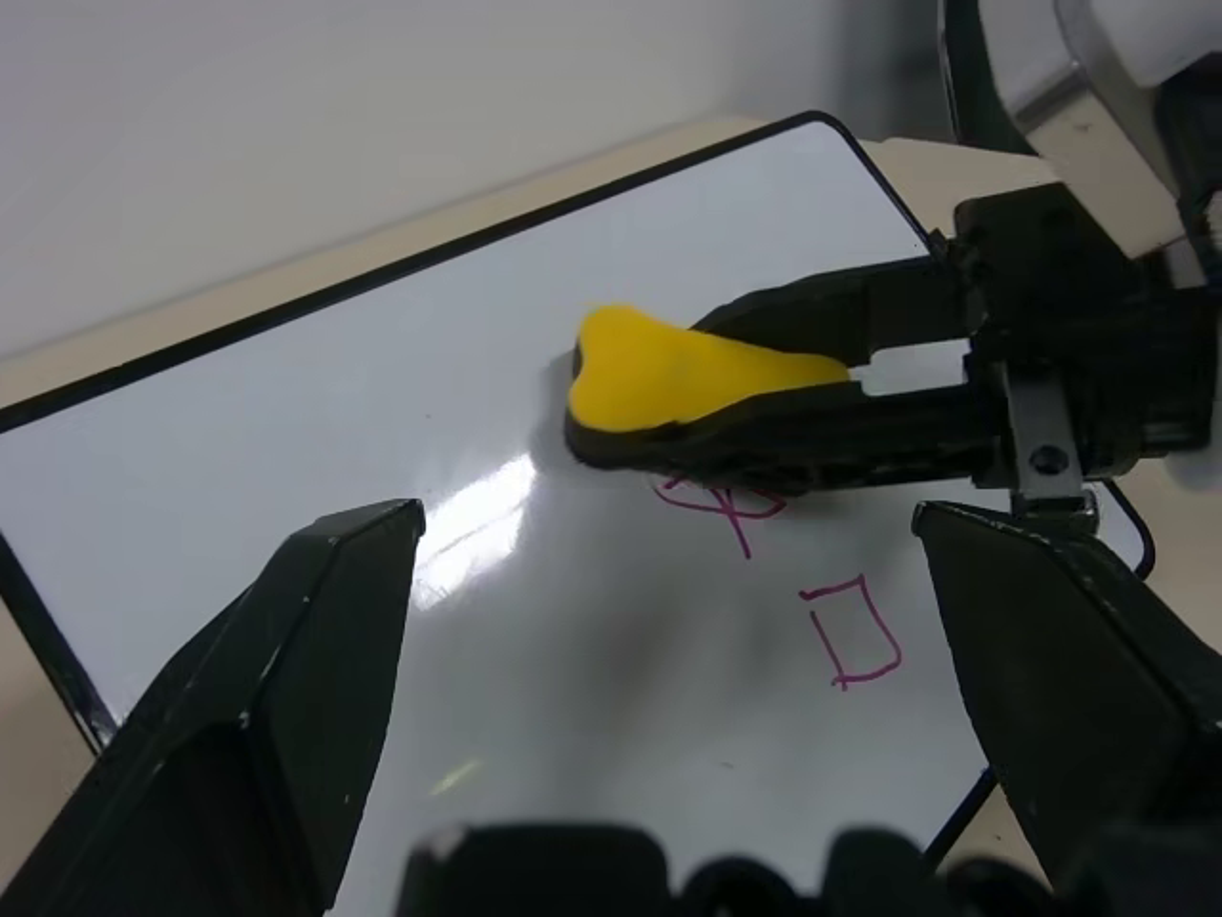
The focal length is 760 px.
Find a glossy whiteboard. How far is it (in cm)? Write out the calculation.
Position in the image: (715, 669)
Opposite edges: (417, 273), (633, 823)
Apparent span = √((633 - 417)² + (823 - 273)²) = 591 px
Actual span ≈ 14.1 cm
Distance from the camera = focal length × actual span / apparent span = 760 × 14.1 / 591 = 18.1 cm
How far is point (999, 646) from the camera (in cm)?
8.5
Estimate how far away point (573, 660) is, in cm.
16.4
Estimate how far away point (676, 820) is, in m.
0.160
